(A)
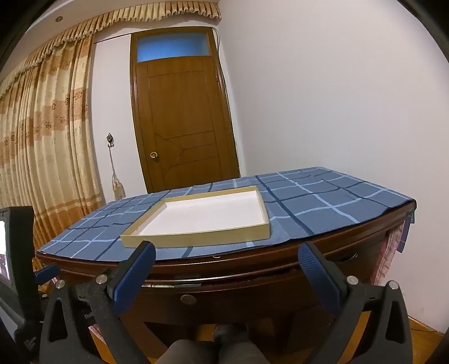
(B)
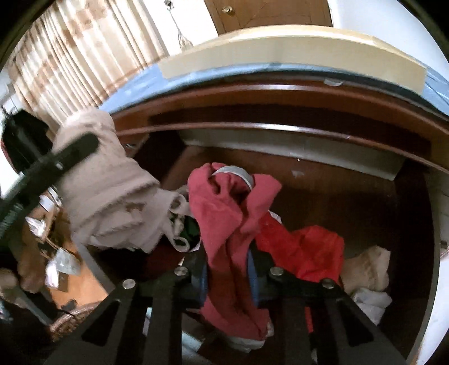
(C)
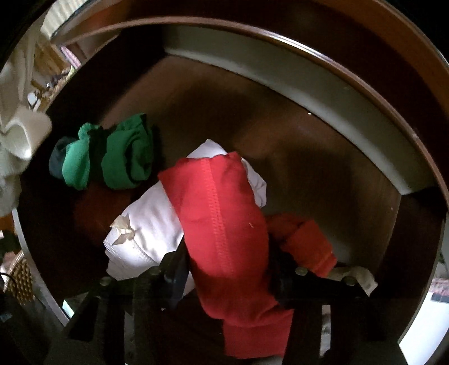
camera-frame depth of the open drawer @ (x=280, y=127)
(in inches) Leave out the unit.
5.8

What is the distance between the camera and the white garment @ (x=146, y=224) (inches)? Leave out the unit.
4.6

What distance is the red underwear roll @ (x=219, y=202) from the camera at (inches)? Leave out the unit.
3.5

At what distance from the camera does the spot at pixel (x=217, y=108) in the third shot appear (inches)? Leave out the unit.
6.1

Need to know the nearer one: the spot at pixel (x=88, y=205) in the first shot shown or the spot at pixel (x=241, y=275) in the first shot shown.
spot at pixel (x=241, y=275) in the first shot shown

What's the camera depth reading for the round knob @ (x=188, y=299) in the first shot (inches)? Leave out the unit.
9.4

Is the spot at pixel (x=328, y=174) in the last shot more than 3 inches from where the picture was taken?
Yes

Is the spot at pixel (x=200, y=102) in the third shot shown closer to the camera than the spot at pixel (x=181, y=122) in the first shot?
Yes

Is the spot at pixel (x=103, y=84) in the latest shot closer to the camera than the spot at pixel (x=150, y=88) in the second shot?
Yes

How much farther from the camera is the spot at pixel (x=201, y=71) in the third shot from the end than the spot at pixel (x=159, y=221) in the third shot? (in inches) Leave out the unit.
53.2

